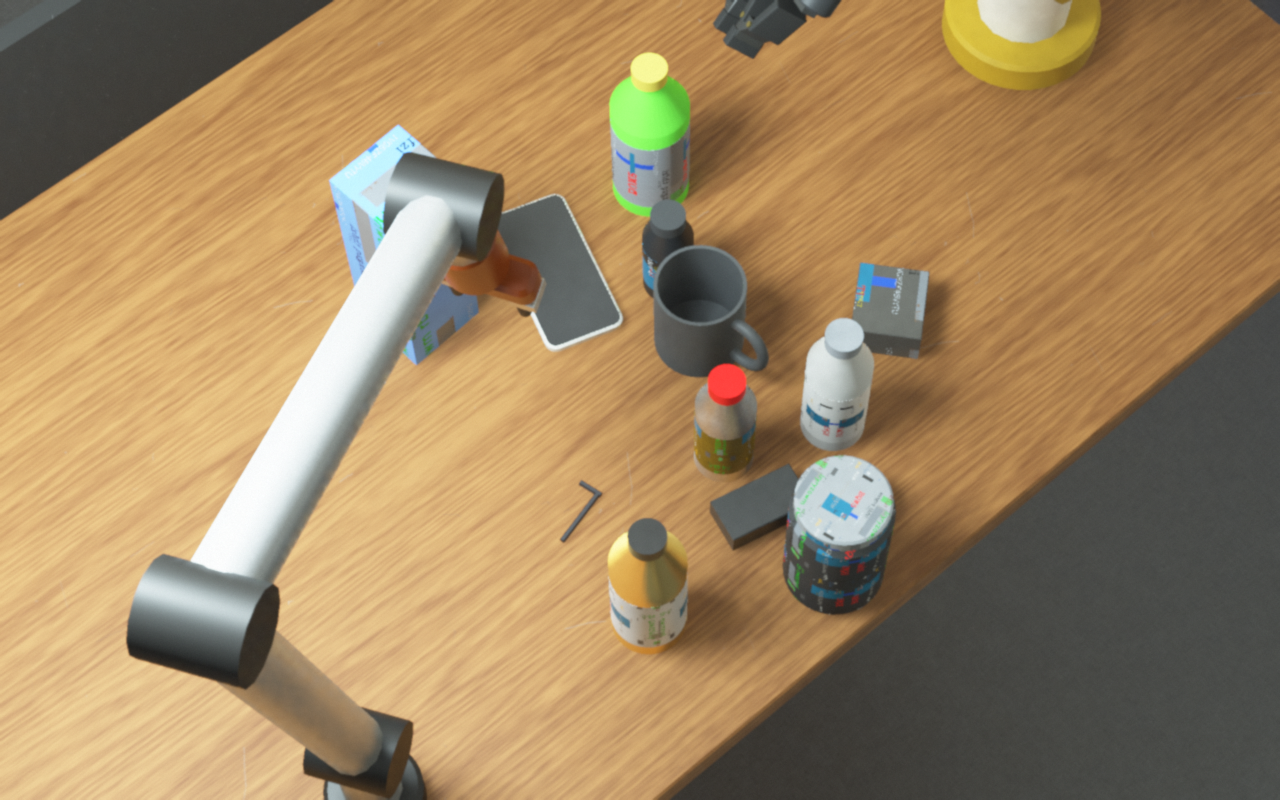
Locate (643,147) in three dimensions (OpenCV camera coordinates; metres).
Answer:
(0.003, -0.212, 1.932)

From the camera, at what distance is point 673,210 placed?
190.4 centimetres

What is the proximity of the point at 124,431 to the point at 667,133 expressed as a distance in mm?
520

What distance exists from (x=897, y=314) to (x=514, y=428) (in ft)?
1.103

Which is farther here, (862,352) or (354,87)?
(354,87)

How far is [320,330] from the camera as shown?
1.977m

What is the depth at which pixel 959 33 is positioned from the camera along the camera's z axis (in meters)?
2.073

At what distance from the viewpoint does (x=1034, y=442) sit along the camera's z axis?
1.919m

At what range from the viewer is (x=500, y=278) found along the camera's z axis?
1.620 m

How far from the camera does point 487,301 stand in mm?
1988

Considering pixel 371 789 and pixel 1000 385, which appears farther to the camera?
pixel 1000 385

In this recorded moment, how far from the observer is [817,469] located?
1.758 metres

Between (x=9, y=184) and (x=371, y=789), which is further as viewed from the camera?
(x=9, y=184)

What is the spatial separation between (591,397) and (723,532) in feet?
0.554

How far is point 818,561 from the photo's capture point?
176.0 centimetres

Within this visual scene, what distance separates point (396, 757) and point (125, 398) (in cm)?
47.2

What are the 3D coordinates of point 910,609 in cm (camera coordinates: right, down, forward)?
(33.2, 25.7, 282.3)
